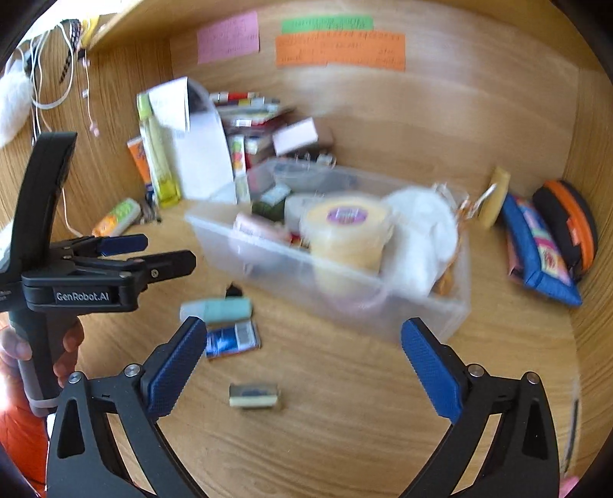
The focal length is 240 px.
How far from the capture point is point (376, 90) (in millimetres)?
284

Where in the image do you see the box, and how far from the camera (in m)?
[345,295], 0.168 m

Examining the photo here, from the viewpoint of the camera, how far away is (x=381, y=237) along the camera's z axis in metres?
0.151

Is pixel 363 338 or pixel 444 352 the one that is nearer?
pixel 444 352

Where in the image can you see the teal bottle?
(218, 309)

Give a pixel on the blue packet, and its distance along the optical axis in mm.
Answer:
(232, 339), 188 mm

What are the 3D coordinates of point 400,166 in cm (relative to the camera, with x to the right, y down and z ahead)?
(16.2, -14.4, 34.8)

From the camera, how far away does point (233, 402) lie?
0.434 ft

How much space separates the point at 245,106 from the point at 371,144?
0.703ft

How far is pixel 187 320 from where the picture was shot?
0.312 feet

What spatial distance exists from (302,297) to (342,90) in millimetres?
318

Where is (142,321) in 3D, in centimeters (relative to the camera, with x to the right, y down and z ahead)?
(-17.3, 7.3, 20.6)

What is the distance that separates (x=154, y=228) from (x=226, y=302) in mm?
234

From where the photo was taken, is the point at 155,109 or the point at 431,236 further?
the point at 155,109

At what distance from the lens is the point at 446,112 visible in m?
0.258

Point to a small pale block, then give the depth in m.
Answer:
(253, 395), 0.137 m

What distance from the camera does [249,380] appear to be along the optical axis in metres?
0.167

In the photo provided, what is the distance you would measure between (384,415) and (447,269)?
5.06 inches

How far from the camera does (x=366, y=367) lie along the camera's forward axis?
17.2 cm

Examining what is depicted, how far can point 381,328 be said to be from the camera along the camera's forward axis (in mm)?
177
